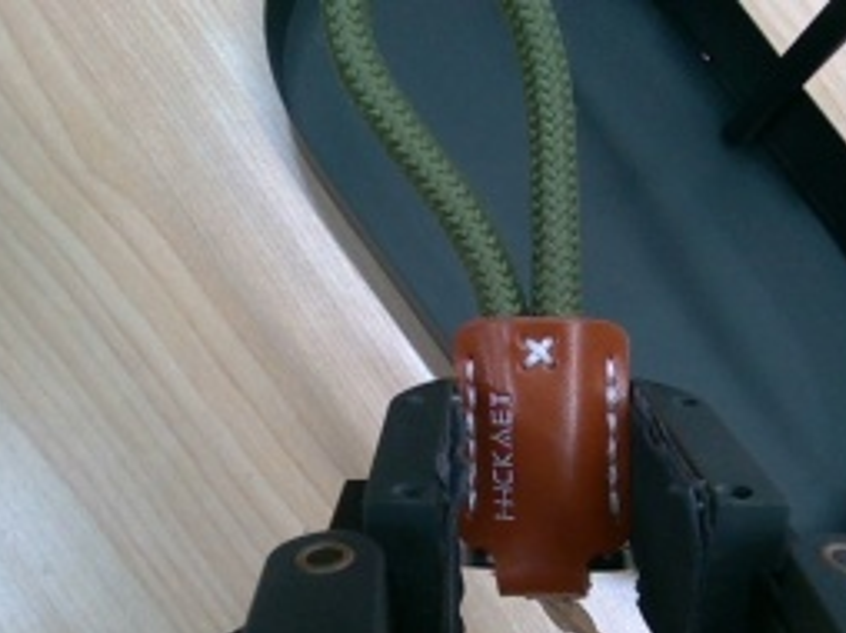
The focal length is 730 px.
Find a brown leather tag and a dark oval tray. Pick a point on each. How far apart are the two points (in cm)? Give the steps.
Brown leather tag: at (544, 368), depth ≈ 9.0 cm
Dark oval tray: at (764, 274), depth ≈ 27.2 cm
Offset across the image ≈ 10.7 cm
Depth offset = 27.2 − 9.0 = 18.2 cm
Total distance = √(offset across the image² + depth offset²) = √(10.7² + 18.2²) = 21.1 cm
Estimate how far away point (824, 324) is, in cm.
27.1
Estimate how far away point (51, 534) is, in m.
0.238
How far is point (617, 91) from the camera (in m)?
0.275
